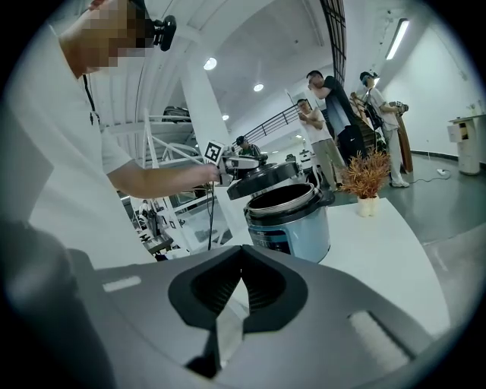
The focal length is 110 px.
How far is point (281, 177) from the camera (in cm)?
26.1
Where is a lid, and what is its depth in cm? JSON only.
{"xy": [266, 176], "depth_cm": 26.3}
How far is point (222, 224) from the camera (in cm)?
126.0
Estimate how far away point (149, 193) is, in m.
0.367
